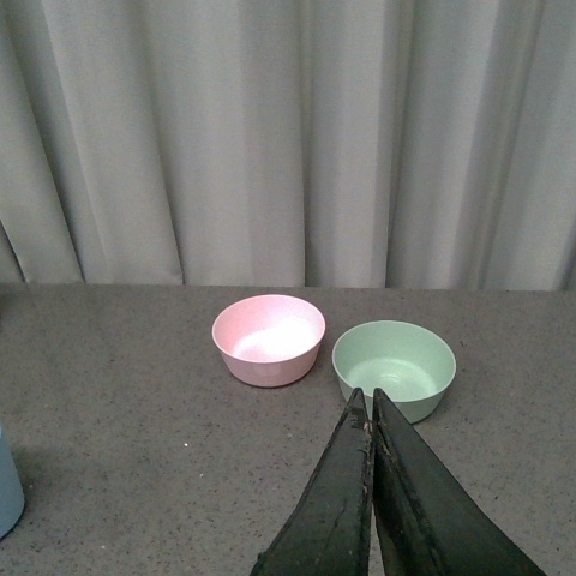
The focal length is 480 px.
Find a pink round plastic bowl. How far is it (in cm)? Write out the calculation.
Pixel: (269, 335)
Endpoints: (214, 340), (321, 340)
Span in pixels = 321 − 214 = 107 px
Real span ≈ 11.4 cm
Distance = focal length × real span ÷ span in pixels = 480 × 11.4 ÷ 107 = 51.1 cm
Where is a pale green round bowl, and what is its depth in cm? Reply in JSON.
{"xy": [396, 357], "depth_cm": 51.6}
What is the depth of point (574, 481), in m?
0.398
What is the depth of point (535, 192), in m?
0.620
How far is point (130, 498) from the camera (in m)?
0.385
